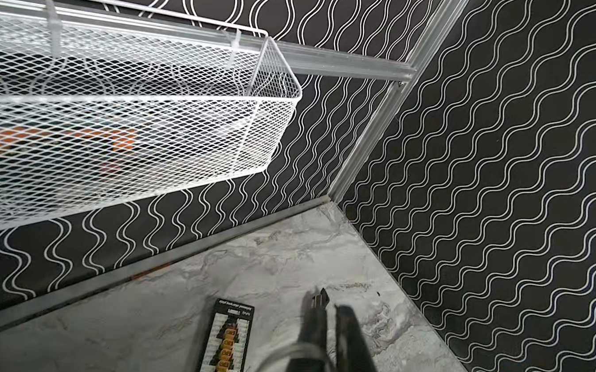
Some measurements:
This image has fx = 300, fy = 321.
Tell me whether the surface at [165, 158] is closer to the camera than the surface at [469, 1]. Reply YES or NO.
YES.
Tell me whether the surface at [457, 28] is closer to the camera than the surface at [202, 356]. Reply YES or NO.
NO.
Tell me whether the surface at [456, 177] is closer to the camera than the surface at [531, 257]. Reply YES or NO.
NO.
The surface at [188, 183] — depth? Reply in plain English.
The depth is 305 mm.
